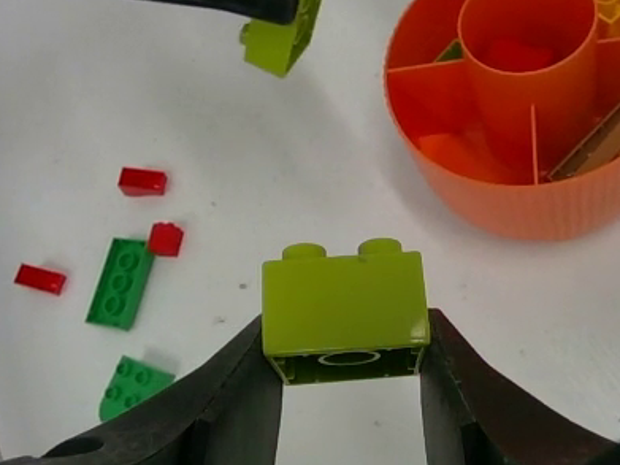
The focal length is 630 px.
Which way should the camera pan to bring the long green brick located at [116, 299] to the centre of the view, right or left?

left

In an upside-down mirrored copy of this picture, flipped only top to bottom, which half holds the long green brick located at [116, 299]: left or right?

left

